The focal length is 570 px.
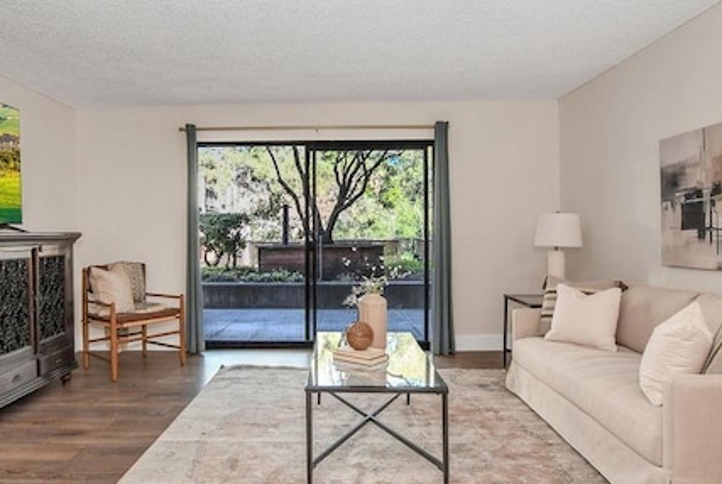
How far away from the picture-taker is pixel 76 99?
17.4 ft

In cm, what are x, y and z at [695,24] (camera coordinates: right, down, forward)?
(208, -137, 377)

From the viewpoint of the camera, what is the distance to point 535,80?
16.9ft

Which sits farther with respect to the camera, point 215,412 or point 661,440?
point 215,412

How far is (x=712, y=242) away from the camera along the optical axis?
3679 mm

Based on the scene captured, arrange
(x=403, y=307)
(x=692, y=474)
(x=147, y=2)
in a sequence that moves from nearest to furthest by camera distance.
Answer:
(x=692, y=474) < (x=147, y=2) < (x=403, y=307)

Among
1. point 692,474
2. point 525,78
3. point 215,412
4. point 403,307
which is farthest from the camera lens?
point 403,307

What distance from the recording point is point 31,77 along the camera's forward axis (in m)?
4.52

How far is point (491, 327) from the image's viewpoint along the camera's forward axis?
5.99 m

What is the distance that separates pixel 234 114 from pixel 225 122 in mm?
123

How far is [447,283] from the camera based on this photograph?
19.0 ft

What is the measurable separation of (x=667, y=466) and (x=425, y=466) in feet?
3.52

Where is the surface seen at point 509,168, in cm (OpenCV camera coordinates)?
(148, -75, 595)

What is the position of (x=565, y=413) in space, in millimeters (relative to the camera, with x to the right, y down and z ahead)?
(1136, 962, 3363)

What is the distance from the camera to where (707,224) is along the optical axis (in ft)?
12.2

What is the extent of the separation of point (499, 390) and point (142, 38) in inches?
141

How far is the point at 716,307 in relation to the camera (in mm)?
3285

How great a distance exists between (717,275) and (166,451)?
11.2 feet

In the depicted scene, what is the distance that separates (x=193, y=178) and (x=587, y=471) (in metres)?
4.27

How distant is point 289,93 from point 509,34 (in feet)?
7.22

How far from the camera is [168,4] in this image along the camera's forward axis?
317 cm

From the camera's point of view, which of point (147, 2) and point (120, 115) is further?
point (120, 115)
